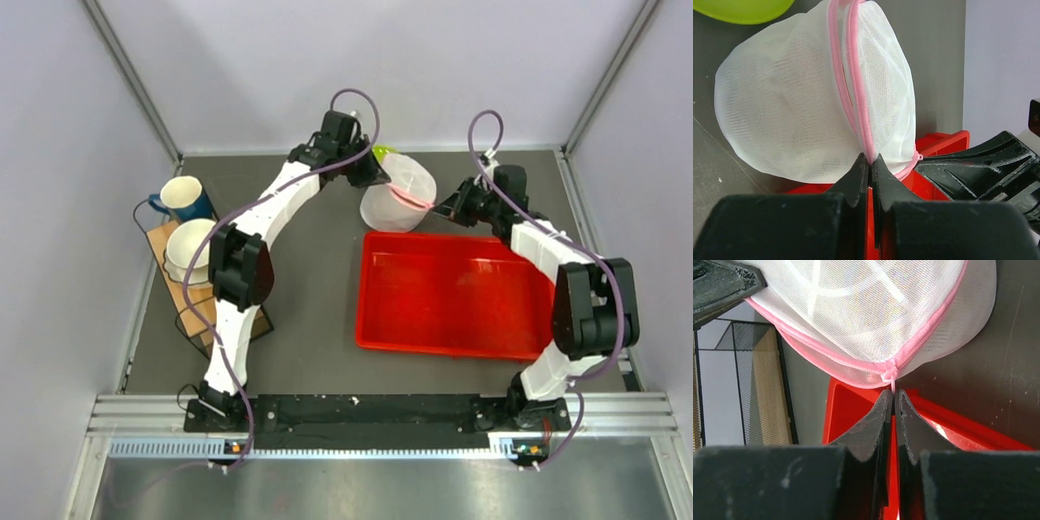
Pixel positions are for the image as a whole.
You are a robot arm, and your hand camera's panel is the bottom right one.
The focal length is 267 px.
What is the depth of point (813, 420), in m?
0.492
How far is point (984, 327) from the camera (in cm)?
25.5
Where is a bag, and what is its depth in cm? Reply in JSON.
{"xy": [860, 275], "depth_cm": 15.3}
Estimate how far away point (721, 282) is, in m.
0.173
